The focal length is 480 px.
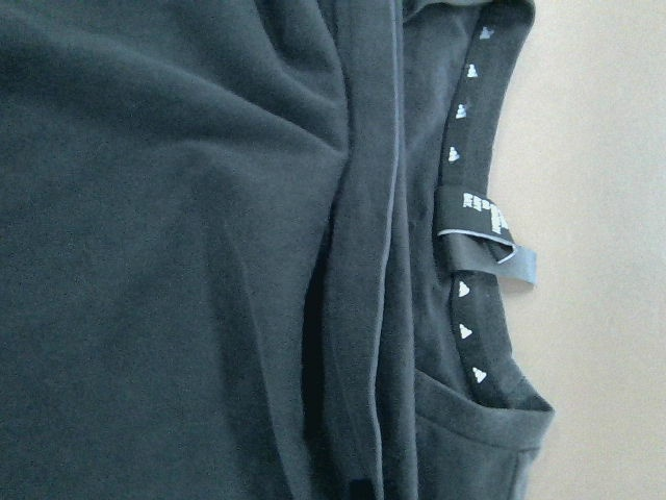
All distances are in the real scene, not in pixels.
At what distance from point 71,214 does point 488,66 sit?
0.598ft

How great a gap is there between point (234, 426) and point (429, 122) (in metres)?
0.143

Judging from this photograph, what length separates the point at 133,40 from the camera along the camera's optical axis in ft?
0.541

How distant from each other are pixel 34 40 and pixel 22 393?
111 millimetres

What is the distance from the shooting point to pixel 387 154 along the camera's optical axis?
0.172 metres

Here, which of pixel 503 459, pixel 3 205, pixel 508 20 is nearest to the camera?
pixel 3 205

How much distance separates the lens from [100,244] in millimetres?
158

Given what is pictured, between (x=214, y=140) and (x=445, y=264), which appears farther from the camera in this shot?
(x=445, y=264)

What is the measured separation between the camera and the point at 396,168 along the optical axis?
174 millimetres

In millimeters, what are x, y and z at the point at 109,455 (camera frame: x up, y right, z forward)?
(-67, -72, 154)

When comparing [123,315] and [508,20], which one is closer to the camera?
[123,315]

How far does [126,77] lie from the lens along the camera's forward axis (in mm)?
160

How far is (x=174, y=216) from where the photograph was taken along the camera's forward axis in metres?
0.165

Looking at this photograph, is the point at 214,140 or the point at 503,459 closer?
the point at 214,140

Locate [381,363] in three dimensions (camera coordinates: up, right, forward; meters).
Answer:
(-0.041, 0.017, 0.173)

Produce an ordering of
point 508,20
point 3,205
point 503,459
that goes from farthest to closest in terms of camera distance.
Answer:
point 508,20 > point 503,459 > point 3,205

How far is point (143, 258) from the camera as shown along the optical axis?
0.161 metres

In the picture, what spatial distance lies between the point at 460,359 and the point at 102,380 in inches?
5.43

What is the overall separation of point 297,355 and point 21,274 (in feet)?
0.302

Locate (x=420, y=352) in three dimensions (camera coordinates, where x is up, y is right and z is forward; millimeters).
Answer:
(-42, 35, 195)

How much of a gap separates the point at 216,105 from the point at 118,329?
0.272 feet

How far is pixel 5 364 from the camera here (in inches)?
5.78

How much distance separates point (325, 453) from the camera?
17.0cm
